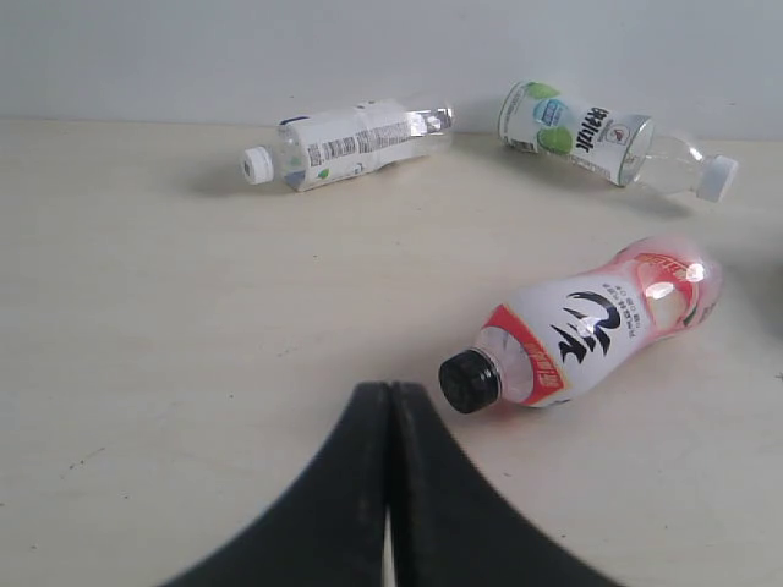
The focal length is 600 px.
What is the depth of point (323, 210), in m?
0.525
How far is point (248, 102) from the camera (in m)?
0.645
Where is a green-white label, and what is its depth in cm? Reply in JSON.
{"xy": [607, 141], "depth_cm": 57.2}
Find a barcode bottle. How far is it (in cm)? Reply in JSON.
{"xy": [324, 147], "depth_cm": 52.0}
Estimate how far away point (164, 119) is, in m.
0.649
